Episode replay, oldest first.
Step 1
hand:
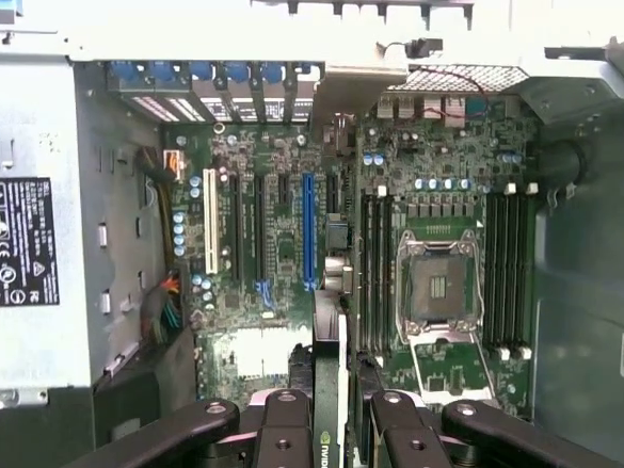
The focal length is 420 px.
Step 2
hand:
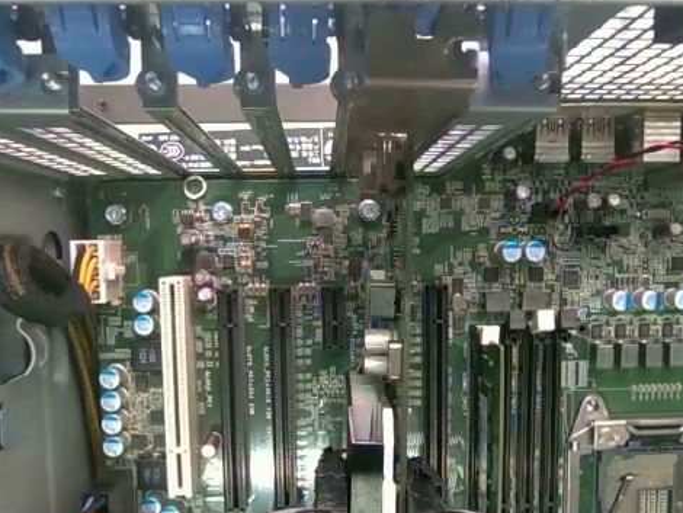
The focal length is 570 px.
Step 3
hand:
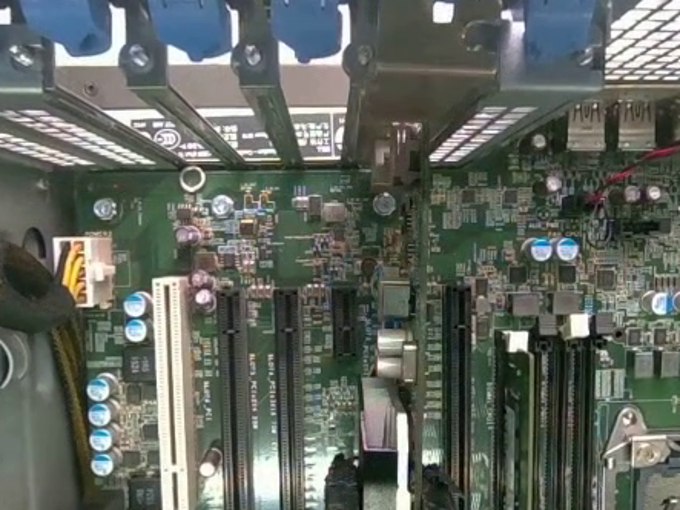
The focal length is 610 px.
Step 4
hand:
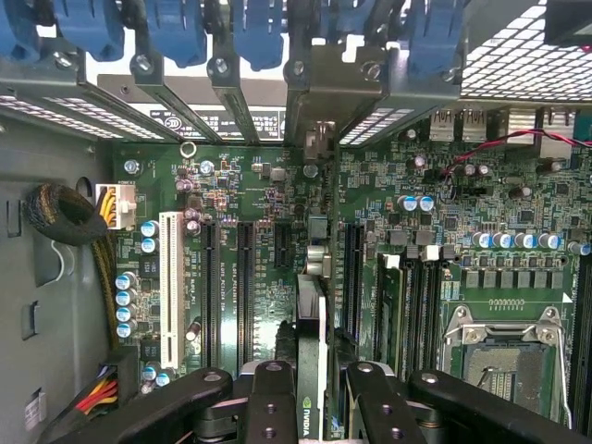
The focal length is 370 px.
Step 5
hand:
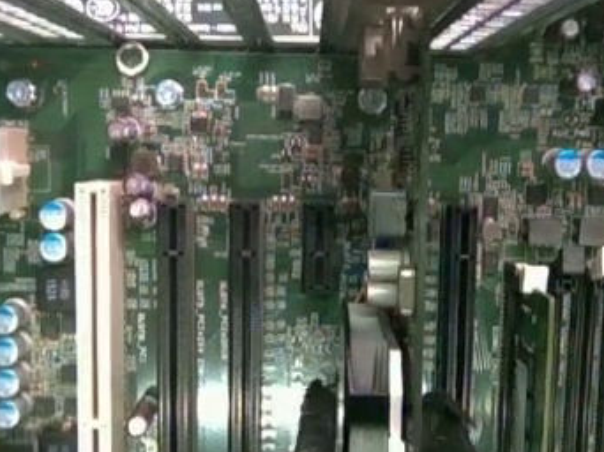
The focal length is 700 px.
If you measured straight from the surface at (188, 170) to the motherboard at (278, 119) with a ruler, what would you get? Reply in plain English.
Around 0.030 m, point to point.

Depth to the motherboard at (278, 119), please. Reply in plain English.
Approximately 0.201 m.

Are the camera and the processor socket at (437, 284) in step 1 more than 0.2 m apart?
yes

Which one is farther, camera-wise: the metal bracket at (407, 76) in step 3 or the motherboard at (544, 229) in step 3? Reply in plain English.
The motherboard, by depth.

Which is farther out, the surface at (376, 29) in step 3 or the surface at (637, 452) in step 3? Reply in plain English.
The surface at (637, 452) in step 3 is deeper.

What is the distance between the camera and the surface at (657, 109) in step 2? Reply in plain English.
0.202 m.

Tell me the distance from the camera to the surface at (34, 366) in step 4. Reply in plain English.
About 0.152 m from the camera.

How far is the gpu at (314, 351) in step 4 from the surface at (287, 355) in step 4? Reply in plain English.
Somewhere around 0.015 m.

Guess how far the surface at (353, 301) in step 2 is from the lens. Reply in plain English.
Estimated at 0.231 m.

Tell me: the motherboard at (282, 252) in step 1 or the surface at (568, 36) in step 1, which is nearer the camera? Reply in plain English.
The surface at (568, 36) in step 1 is in front.

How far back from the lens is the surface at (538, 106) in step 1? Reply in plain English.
Its depth is about 0.315 m.

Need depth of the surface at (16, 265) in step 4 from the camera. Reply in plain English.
Maybe 0.141 m.

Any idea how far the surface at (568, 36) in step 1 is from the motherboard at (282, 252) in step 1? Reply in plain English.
Close to 0.248 m.

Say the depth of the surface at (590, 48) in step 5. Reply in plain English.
The depth is 0.195 m.

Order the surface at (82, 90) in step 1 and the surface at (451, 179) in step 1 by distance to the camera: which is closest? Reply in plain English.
Looks like the surface at (82, 90) in step 1.

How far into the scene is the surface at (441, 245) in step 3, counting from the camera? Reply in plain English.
Around 0.222 m.

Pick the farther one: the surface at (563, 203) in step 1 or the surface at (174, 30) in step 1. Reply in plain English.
That's the surface at (563, 203) in step 1.

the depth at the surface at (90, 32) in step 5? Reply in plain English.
The depth is 0.179 m.

